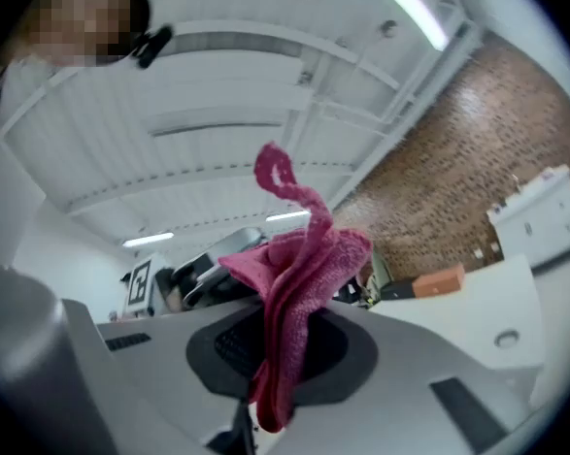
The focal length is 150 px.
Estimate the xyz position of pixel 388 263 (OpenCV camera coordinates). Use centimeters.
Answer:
(196.4, 69.1, 240.9)

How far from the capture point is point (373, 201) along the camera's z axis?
8.378 feet

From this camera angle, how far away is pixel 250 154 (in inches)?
79.00

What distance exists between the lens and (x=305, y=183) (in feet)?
9.959

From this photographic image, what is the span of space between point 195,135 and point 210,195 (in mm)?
1266

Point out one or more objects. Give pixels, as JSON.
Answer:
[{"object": "pink cloth", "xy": [304, 284]}]

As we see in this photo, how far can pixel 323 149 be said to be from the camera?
230.7 cm

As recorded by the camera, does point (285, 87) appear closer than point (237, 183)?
Yes

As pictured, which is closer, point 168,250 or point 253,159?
point 253,159

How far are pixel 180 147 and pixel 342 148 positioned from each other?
258.2cm

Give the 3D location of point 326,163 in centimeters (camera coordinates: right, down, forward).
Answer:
(82.2, -125.4, 266.7)

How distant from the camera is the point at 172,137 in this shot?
51.77 inches

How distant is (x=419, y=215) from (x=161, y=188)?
3894 millimetres

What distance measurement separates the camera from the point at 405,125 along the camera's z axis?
155.0cm

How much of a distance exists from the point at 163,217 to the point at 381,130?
4510 millimetres

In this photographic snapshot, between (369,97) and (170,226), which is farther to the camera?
(170,226)

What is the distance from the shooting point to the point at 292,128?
5.815ft

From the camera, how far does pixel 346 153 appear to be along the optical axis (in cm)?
251.2
